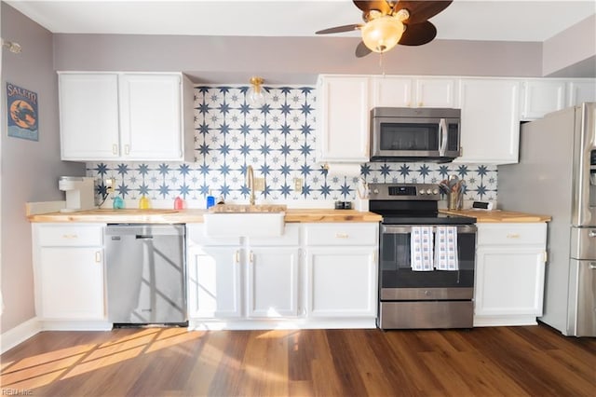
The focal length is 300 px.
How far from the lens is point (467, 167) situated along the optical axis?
301cm

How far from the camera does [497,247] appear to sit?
243 cm

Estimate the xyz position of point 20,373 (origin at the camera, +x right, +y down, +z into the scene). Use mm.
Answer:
(-1723, 1082, 1864)

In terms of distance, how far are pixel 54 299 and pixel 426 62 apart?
360cm

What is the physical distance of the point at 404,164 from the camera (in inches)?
117

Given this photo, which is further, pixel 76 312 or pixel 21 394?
pixel 76 312

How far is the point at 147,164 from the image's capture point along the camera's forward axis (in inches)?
115

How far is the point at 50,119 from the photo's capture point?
98.6 inches

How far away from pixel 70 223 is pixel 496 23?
366 centimetres

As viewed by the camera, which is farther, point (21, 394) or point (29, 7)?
point (29, 7)

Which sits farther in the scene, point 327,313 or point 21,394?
point 327,313

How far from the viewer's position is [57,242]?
7.63ft

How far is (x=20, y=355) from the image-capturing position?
2.05m

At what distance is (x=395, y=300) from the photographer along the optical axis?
2381 millimetres

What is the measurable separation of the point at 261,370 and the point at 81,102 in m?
2.58

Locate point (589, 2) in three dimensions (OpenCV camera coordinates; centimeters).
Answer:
(204, -138, 211)

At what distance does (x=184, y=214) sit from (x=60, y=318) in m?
1.24

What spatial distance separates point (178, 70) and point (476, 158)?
2722 mm

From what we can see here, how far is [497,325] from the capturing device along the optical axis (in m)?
2.50

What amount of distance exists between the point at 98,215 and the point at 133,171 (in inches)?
29.1

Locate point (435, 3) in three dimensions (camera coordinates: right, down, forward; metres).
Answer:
(0.70, -0.99, 1.52)
